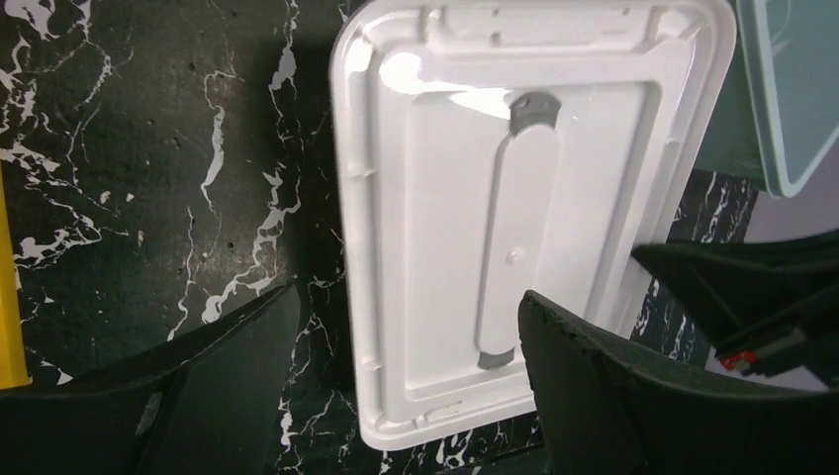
**which direction should the gripper slide sideways so it gets closer to the teal bin at (773,131)?**
Right.

**Which way along the image's horizontal axis does the lid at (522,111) need to go to meet the teal bin at (773,131)? Reply with left or right.**
Right.

